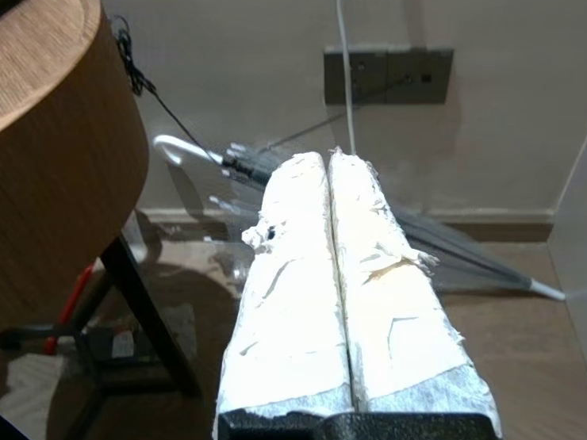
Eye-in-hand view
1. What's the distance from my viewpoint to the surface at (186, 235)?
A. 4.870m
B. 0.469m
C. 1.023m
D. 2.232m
C.
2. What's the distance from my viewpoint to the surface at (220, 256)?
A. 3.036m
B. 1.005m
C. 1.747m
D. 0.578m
B.
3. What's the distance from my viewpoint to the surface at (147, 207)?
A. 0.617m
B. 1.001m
B.
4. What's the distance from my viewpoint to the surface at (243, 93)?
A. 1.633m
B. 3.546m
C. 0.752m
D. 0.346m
C.
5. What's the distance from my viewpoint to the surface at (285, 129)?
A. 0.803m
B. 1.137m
A.
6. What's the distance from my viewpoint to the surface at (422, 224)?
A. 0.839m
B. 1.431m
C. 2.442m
A.
